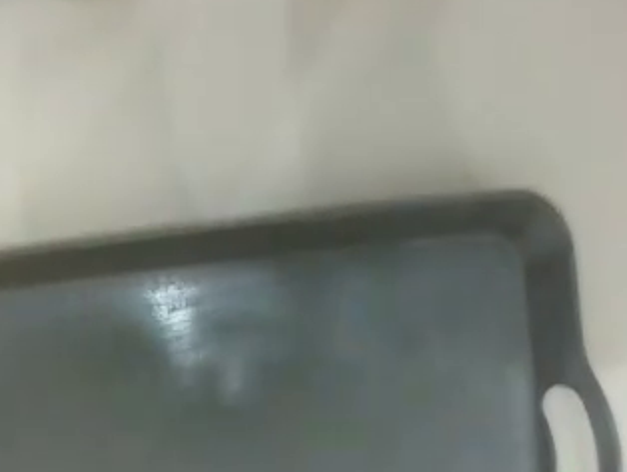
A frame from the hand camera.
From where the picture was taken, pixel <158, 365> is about 33.6 cm away.
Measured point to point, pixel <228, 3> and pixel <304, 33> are 4.1 cm apart.
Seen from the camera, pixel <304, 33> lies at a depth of 35.5 cm.
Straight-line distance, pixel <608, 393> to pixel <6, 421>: 31.5 cm.
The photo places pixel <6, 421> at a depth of 32.7 cm.
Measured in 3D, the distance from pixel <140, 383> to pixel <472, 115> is 21.3 cm.
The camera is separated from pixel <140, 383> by 33.5 cm.
